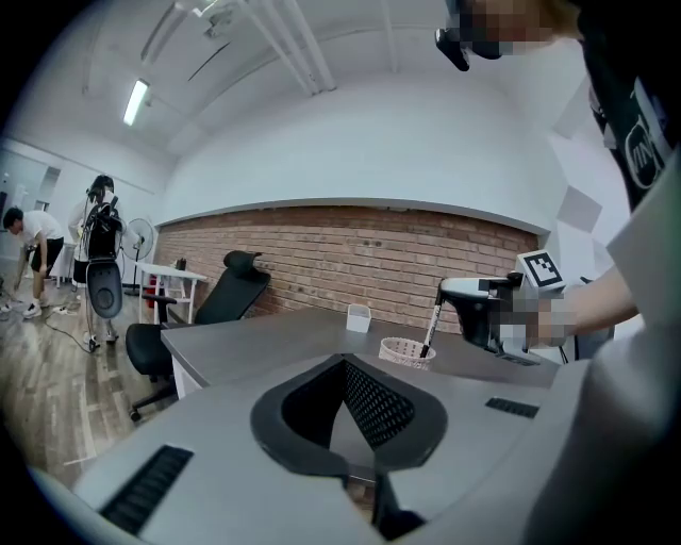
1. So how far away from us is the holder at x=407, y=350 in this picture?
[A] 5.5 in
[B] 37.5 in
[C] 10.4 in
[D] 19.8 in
C
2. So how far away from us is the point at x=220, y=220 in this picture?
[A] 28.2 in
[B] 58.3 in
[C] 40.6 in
B
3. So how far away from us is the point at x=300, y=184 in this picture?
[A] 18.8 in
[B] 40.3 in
B
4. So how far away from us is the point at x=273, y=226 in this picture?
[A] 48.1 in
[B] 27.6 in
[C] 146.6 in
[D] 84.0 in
A
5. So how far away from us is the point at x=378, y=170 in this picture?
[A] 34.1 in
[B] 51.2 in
A
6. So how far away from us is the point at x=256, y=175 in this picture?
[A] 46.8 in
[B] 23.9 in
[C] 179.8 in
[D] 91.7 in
A
